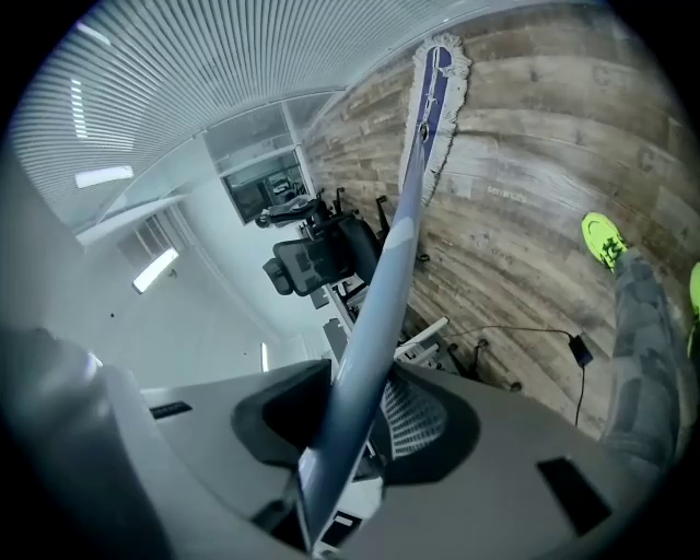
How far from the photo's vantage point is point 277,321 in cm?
481.5

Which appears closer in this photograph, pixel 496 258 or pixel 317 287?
pixel 496 258

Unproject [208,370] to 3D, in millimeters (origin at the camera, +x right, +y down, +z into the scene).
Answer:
(-2879, 1785, 2430)

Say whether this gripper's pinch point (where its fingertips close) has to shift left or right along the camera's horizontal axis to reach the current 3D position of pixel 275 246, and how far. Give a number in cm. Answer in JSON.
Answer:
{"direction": "left", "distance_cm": 66.2}

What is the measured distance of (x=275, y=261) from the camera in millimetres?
1387

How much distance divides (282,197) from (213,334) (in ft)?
12.36

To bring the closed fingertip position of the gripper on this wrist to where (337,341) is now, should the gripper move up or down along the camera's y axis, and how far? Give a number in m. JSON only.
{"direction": "down", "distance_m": 0.740}

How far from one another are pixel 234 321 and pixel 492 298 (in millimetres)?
5257

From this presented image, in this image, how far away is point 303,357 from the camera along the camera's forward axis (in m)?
4.76

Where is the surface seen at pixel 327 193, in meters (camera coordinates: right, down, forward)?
(-0.478, -1.708, 2.953)

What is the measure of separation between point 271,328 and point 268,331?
0.16 m

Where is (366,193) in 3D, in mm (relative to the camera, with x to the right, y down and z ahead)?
(158, -950, 1649)

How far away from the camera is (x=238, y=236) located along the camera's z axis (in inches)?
135.88

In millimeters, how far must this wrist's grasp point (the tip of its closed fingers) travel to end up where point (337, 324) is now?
2318

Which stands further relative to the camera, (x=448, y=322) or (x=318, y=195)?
(x=318, y=195)

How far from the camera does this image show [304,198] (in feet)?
9.84

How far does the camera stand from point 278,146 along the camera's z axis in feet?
9.77

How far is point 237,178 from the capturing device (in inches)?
122.43

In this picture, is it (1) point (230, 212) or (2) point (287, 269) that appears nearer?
(2) point (287, 269)

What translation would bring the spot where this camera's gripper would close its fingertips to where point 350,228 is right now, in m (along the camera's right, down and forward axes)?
(-0.006, -0.442, 1.066)

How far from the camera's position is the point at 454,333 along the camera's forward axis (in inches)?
50.92

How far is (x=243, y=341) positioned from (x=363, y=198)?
180.98 inches

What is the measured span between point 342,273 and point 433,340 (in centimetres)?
125.4

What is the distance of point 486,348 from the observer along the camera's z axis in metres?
0.97

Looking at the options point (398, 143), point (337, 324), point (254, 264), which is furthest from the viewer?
point (254, 264)

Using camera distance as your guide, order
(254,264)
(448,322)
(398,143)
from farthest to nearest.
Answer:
1. (254,264)
2. (448,322)
3. (398,143)

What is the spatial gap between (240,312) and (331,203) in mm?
3985
